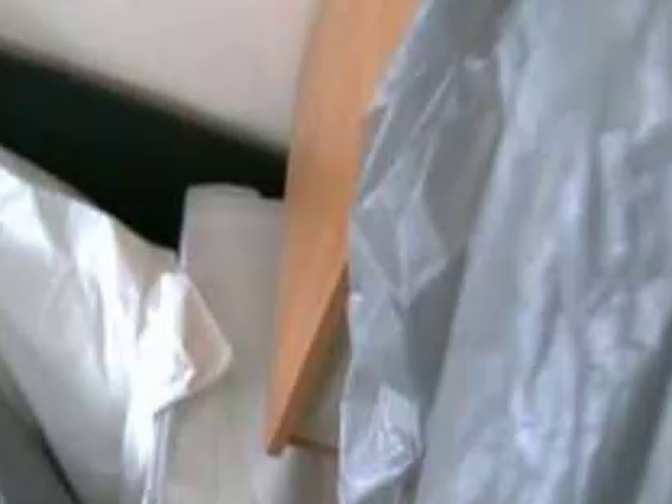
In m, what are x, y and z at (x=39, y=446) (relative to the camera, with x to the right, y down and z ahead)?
(-0.291, 0.147, 0.809)

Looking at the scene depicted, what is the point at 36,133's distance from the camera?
861 mm

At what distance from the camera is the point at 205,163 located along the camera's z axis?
0.892 metres

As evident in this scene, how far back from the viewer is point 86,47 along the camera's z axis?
85.7 cm

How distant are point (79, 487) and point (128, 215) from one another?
0.223 meters

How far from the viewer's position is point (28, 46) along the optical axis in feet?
2.821

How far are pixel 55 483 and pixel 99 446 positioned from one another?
0.050m

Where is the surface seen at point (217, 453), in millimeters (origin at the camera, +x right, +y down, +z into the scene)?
(-105, 137, 720)

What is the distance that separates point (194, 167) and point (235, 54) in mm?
108

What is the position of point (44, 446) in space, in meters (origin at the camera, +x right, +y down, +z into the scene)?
(-0.290, 0.149, 0.819)

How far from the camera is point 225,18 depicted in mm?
816

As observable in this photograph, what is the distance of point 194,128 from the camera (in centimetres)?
89.5

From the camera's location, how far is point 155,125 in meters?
0.879

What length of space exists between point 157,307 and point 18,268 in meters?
0.142

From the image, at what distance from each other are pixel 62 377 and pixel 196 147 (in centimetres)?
22.9

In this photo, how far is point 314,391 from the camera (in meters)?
0.585

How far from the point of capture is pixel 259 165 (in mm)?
906
